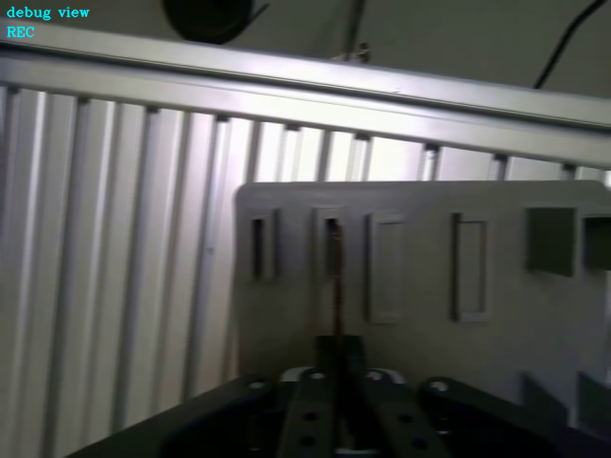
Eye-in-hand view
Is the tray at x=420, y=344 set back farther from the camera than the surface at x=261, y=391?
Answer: yes
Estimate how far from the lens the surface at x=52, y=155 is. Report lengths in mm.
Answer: ~211 millimeters
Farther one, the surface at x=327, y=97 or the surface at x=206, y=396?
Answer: the surface at x=327, y=97
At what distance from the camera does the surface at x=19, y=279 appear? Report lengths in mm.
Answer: ~215 millimeters
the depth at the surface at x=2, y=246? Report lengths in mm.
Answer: ~214 millimeters
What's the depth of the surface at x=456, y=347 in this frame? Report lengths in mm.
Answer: ~208 millimeters
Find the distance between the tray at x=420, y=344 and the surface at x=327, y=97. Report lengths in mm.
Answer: ~147 millimeters
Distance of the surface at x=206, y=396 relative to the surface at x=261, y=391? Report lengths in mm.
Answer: ~15 millimeters
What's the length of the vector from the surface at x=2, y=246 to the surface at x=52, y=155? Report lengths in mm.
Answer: ~60 millimeters
